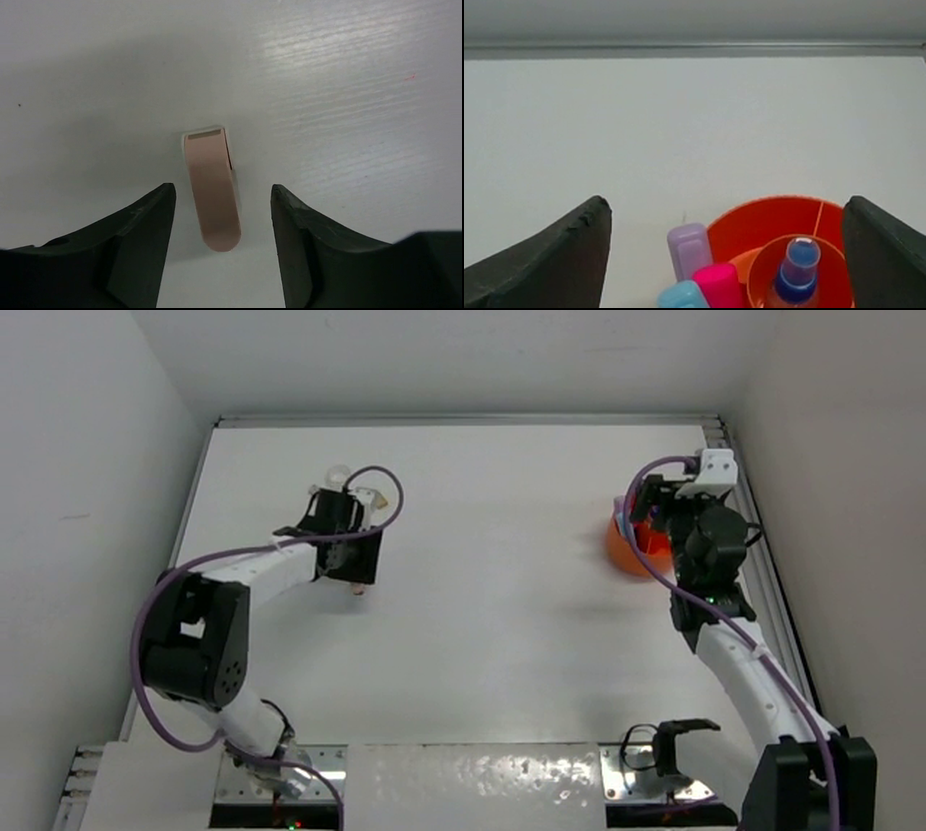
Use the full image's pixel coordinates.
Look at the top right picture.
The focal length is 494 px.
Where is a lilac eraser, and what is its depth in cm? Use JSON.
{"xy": [688, 248], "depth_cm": 27.9}
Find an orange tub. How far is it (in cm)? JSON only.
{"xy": [758, 211], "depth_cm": 34.3}
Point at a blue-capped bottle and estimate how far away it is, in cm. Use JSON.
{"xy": [798, 273], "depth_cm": 25.0}
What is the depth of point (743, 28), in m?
0.62
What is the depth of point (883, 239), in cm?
10.9
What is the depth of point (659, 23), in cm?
61.2
